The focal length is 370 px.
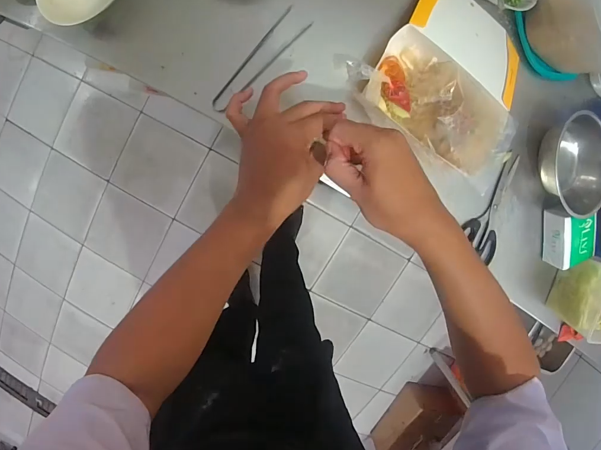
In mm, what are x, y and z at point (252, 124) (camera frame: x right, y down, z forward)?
(-51, -109, 384)

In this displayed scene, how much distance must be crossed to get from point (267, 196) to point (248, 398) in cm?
40.4

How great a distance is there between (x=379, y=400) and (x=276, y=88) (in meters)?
1.610

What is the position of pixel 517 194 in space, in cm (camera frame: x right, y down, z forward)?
(37.7, -4.7, 54.6)

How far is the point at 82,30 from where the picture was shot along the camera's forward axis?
41.9 cm

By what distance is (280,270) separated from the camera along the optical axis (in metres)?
1.200

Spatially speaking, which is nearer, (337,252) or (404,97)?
(404,97)

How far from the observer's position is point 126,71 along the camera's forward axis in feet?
1.415

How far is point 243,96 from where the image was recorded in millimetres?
391

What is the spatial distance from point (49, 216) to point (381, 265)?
55.36 inches

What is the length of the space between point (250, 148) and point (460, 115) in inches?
11.43

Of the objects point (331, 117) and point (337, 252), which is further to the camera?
point (337, 252)

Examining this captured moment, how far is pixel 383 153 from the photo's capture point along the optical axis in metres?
0.326

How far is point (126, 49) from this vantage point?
1.400 feet

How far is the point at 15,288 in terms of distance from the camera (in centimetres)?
134.8

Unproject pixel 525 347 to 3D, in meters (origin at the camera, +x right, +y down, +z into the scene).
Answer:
(0.264, 0.143, 0.346)

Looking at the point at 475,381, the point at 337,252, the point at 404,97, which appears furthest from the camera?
the point at 337,252

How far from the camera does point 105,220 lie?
1323 millimetres

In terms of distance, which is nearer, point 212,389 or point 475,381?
point 475,381

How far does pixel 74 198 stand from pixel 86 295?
0.444 metres

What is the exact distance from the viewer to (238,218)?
0.371m

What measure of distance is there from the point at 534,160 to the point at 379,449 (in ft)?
5.237

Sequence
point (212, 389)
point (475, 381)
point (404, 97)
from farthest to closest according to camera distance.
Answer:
point (212, 389), point (404, 97), point (475, 381)
